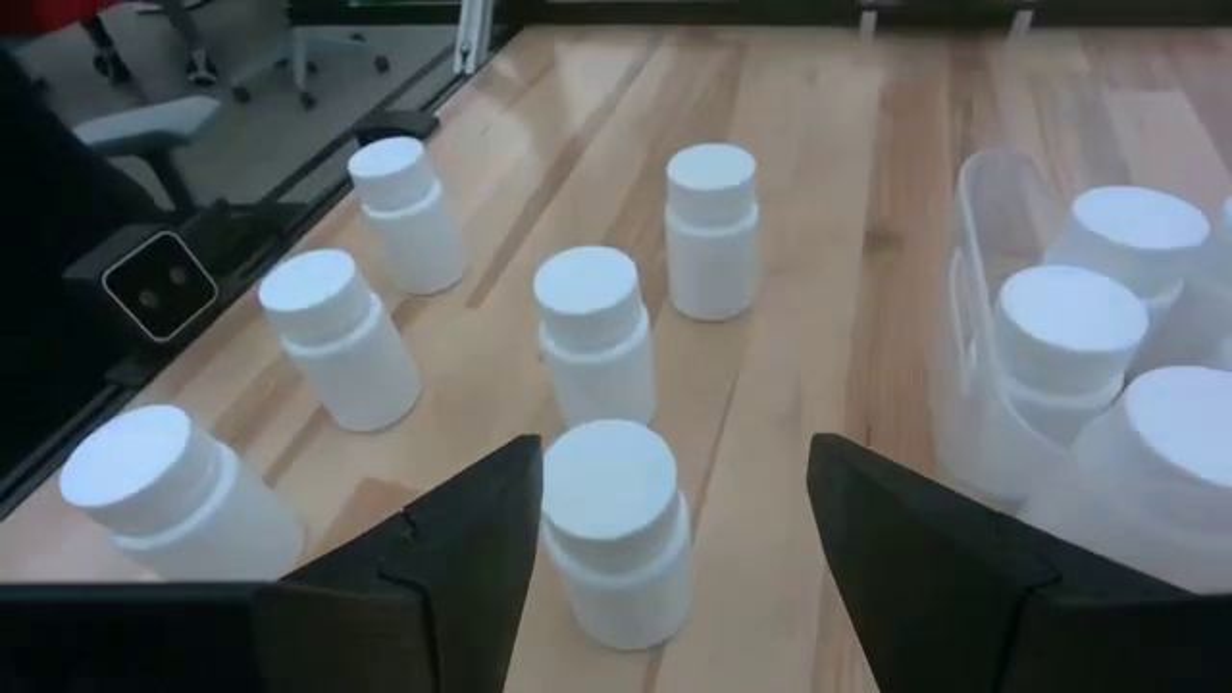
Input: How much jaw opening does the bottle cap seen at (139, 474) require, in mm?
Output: 38 millimetres.
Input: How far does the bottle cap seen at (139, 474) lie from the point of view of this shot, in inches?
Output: 7 inches.
